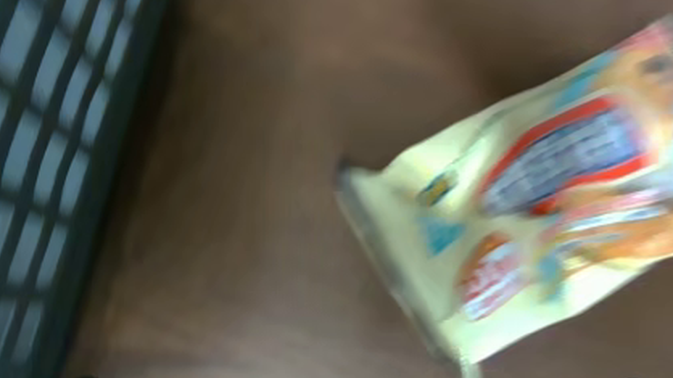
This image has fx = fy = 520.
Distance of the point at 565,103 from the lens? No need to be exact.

Roughly 245 millimeters.

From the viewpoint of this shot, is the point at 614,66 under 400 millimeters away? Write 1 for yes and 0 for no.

1

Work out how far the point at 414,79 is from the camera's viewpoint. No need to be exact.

Roughly 310 millimeters.

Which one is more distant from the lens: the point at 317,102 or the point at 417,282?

The point at 317,102, I'd say.

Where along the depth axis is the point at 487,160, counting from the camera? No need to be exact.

257 millimeters or so.

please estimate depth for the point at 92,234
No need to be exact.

Estimated at 294 millimeters.

